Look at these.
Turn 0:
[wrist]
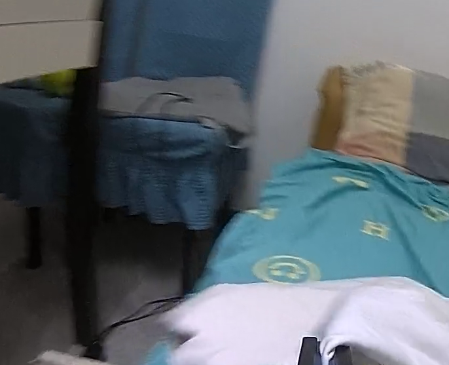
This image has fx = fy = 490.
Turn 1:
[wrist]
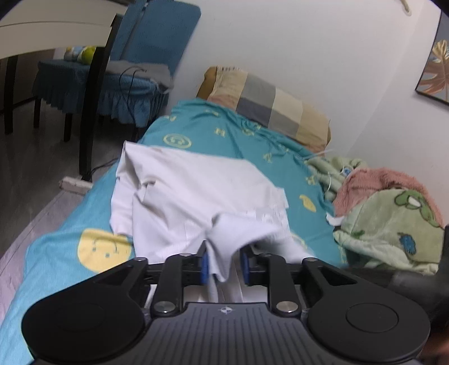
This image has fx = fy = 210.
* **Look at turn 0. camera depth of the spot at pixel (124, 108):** 108.1cm
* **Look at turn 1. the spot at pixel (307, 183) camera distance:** 70.9cm
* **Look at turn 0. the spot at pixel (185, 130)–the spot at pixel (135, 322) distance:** 44.8cm
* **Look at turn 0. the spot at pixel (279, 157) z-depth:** 143.8cm
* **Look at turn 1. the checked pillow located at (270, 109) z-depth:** 96.8cm
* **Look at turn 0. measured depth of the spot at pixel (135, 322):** 109.2cm
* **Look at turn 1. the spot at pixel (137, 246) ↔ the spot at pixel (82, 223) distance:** 9.6cm
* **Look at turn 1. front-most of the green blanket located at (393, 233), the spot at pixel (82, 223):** The spot at pixel (82, 223)
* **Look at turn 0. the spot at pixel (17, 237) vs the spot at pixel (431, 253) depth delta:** 68.0cm
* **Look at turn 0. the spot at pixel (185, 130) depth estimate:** 104.5cm
